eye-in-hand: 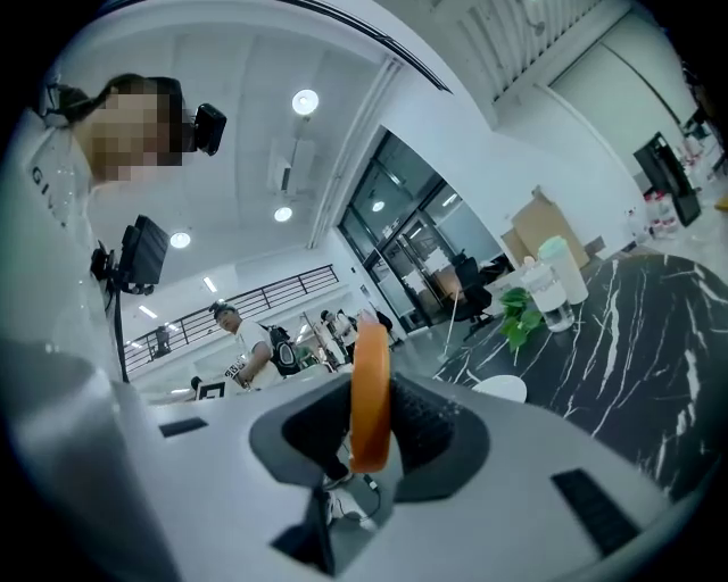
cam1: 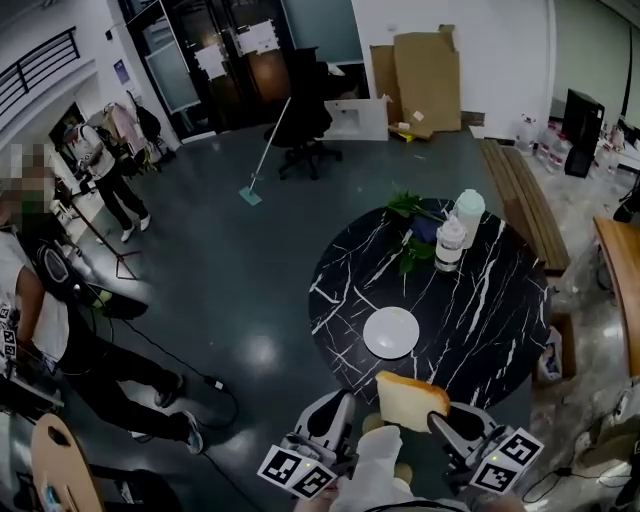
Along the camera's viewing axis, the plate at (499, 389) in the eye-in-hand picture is 0.3 metres out.
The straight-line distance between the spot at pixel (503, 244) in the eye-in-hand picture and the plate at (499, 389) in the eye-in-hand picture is 3.0 metres.
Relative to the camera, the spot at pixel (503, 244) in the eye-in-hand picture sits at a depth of 2.4 metres.
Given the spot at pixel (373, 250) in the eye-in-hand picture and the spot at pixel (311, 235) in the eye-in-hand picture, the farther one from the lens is the spot at pixel (311, 235) in the eye-in-hand picture.
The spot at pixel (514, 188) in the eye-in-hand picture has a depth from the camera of 1.9 metres.
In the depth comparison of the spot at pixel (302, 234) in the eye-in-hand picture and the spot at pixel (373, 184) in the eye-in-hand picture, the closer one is the spot at pixel (373, 184) in the eye-in-hand picture.
